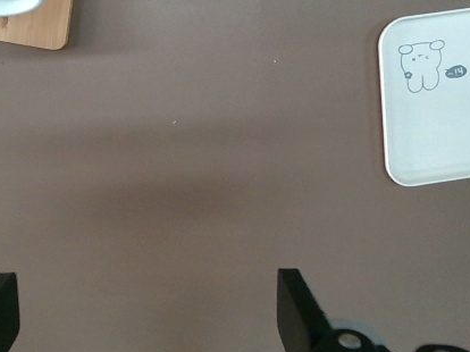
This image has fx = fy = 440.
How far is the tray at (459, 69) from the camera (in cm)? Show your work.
Physical size ≈ 21.9 cm
Edge pixels: (457, 10), (466, 177)
Size in pixels = √((466 − 457)² + (177 − 10)²) = 167 px
Depth = focal length × physical size ÷ size in pixels = 440 × 21.9 ÷ 167 = 57.7 cm
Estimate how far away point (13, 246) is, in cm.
57.3
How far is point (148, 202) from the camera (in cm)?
57.0
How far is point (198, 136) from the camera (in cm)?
55.9
